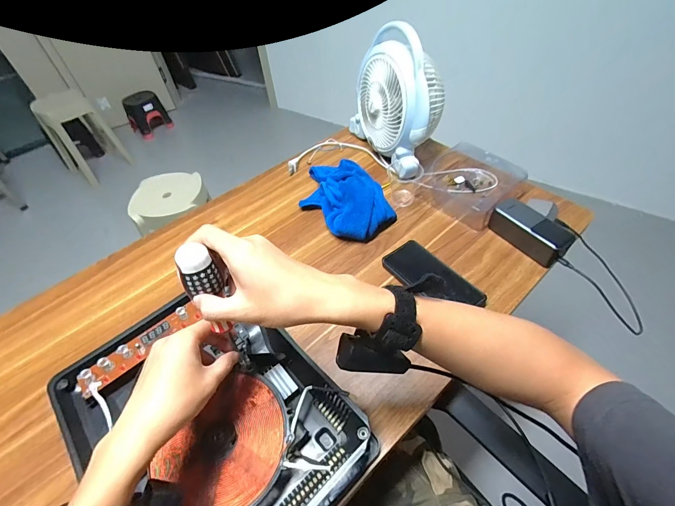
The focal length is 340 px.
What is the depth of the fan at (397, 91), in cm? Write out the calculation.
Edge pixels: (395, 21), (404, 179)
Actual size ≈ 34.9 cm
Apparent size = √((404 − 395)² + (179 − 21)²) = 158 px
Distance = focal length × actual size / apparent size = 340 × 34.9 / 158 = 75.1 cm
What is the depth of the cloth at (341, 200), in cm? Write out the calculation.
Edge pixels: (308, 169), (384, 229)
Actual size ≈ 19.6 cm
Apparent size = √((384 − 308)² + (229 − 169)²) = 97 px
Distance = focal length × actual size / apparent size = 340 × 19.6 / 97 = 68.7 cm
